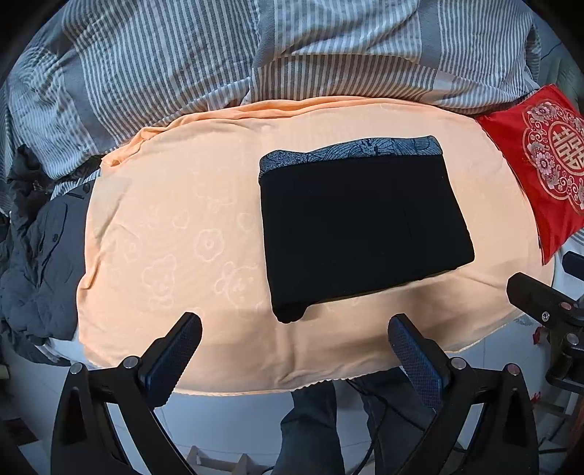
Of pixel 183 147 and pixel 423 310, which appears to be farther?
pixel 183 147

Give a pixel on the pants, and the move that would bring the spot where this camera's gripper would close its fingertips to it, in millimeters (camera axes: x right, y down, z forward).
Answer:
[365, 227], offset (82, -58, 115)

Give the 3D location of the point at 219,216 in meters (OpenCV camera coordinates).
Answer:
(-0.111, -0.047, 0.323)

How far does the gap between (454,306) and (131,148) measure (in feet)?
2.22

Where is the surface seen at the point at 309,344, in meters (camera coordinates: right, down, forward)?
(0.021, 0.123, 0.268)

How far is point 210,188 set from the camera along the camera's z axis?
1.107ft

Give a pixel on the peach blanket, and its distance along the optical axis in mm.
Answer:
[175, 227], 318 mm

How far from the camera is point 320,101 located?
0.38 metres

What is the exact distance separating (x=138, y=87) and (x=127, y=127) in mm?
107

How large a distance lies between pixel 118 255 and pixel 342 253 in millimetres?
365

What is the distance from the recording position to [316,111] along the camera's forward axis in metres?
0.38

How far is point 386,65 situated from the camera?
295mm

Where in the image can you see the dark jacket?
(40, 256)

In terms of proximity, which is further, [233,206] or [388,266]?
[233,206]

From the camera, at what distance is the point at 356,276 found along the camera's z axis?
0.765ft

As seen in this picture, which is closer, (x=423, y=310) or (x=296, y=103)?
(x=423, y=310)

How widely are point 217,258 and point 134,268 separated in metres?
0.15

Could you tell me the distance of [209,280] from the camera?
29.5cm

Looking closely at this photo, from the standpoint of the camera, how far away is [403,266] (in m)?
0.23

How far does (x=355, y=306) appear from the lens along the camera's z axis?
0.897 feet
